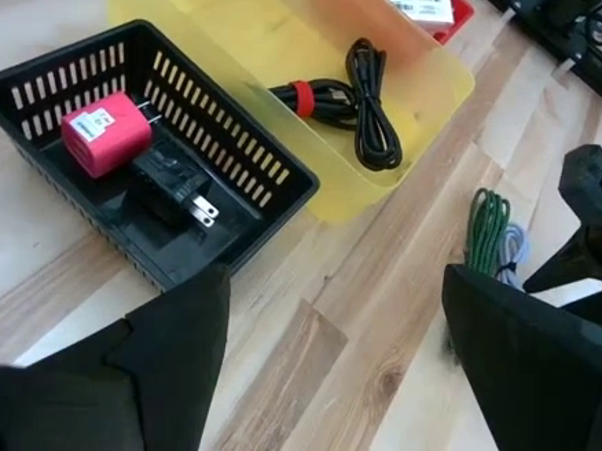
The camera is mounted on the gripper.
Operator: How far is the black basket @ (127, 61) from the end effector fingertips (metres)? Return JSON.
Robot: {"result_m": 0.240}
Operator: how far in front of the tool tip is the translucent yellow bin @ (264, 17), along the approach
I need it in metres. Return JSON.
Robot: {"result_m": 0.350}
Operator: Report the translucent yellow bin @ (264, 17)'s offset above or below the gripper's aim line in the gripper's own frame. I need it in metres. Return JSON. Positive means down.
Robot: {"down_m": -0.081}
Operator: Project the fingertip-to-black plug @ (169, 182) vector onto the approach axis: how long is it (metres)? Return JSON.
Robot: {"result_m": 0.148}
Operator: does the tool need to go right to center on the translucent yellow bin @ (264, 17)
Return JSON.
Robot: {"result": false}
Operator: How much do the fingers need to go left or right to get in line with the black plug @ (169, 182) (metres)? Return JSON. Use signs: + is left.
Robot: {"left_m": 0.085}
